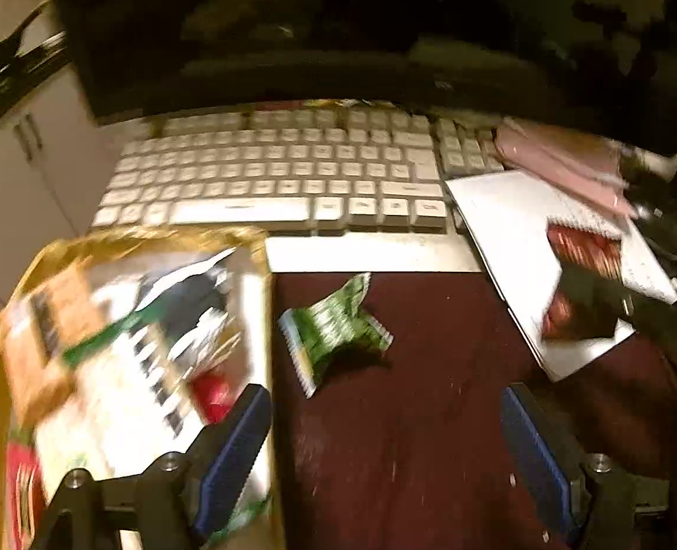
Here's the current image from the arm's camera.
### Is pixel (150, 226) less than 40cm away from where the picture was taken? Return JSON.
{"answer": true}

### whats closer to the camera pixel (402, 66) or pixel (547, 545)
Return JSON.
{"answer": "pixel (547, 545)"}

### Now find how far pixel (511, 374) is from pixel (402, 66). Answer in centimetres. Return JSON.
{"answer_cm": 25.9}

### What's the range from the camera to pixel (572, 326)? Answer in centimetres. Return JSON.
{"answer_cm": 13.9}

